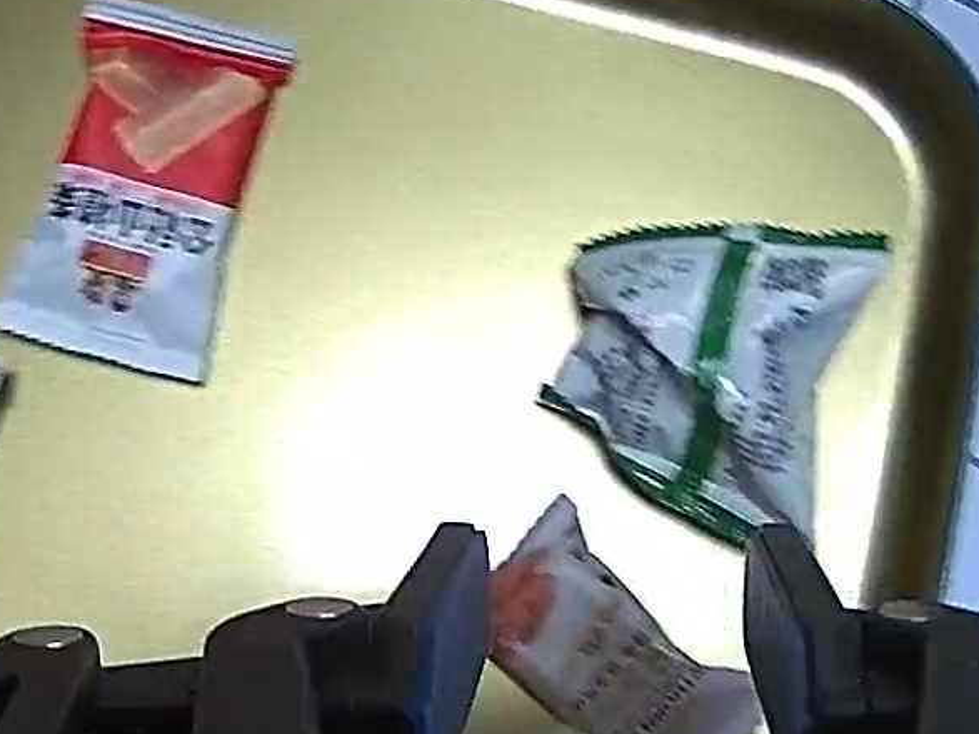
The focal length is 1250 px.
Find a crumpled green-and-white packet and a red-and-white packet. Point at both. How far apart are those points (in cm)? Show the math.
Crumpled green-and-white packet: at (719, 371), depth ≈ 23.0 cm
Red-and-white packet: at (152, 187), depth ≈ 24.8 cm
Offset in the image plane ≈ 12.2 cm
Depth offset = 24.8 - 23.0 = 1.8 cm
Distance = √(offset in the image plane² + depth offset²) = √(12.2² + 1.8²) = 12.3 cm
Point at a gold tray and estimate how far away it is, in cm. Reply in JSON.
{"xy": [969, 179], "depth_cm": 26.2}
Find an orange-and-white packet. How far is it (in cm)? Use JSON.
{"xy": [619, 663], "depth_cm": 23.3}
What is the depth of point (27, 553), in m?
0.232
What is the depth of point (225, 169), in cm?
25.4
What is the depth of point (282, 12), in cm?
27.2
